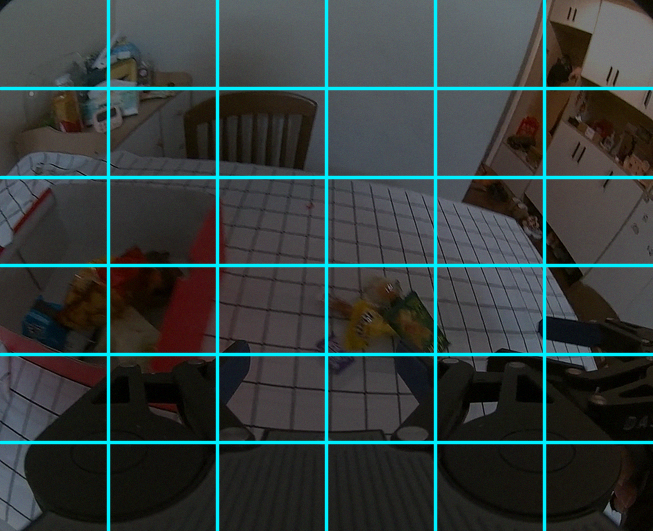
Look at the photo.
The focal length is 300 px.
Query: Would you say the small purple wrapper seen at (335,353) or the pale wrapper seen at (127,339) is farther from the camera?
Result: The small purple wrapper.
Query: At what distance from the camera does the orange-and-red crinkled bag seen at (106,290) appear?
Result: 23.2 centimeters.
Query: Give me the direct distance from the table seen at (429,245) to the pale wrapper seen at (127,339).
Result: 45.8 centimeters.
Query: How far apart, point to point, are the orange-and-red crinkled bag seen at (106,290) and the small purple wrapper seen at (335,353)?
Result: 24.2 centimeters.
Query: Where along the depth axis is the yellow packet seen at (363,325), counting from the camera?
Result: 32.7 centimeters.
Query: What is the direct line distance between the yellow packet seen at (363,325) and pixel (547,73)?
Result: 323.3 centimeters.
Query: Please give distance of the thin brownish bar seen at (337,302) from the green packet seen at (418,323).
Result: 10.0 centimeters.
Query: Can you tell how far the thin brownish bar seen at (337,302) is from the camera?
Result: 36.6 centimeters.
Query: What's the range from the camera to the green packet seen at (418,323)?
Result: 33.4 centimeters.
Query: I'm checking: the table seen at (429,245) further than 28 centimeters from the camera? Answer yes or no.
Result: Yes.
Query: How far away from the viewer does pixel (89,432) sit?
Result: 4.8 centimeters.
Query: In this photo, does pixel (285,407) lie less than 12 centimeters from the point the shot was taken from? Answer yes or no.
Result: No.
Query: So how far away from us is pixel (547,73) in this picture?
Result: 183.4 centimeters.
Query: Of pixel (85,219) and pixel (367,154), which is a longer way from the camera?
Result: Pixel (367,154).
